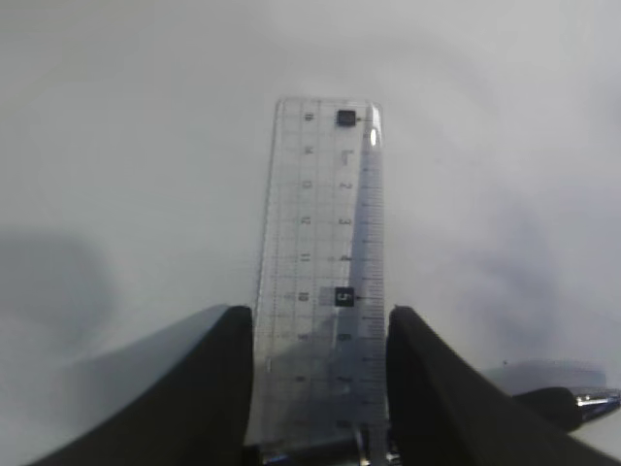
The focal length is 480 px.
How far away from the viewer does the point at (44, 172) sit, in mm? Write numbers in words.
Answer:
One hundred twenty-seven millimetres.
How far away from the viewer does the point at (158, 136) sit, in mm? Write numbers in words.
Answer:
One hundred thirty-one millimetres.
So how far away from us is the point at (295, 146) in this picture, in mm? Write numbers in words.
Answer:
One hundred thirty-four millimetres.
What's the 3D distance the point at (400, 243) to the point at (44, 172), in mm? Write numbers in words.
Answer:
Ninety-seven millimetres.
Estimate how far from the lens the point at (400, 243) is. [mm] Write numbers in words.
Answer:
One hundred thirty-four millimetres.
